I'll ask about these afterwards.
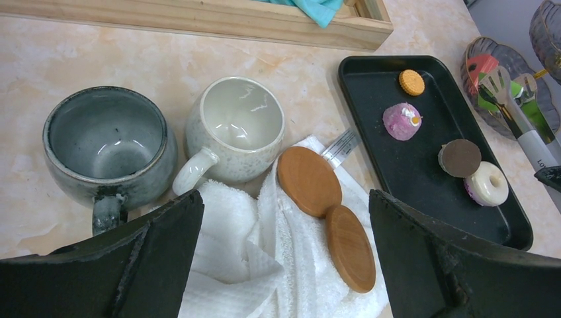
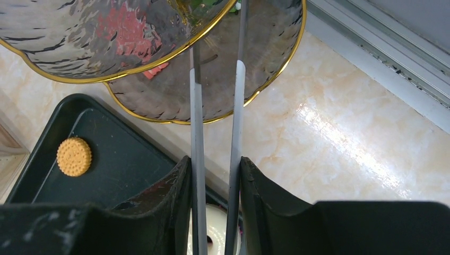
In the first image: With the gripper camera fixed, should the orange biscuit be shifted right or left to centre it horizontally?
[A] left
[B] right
A
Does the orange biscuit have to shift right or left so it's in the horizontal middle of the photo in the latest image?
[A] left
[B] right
B
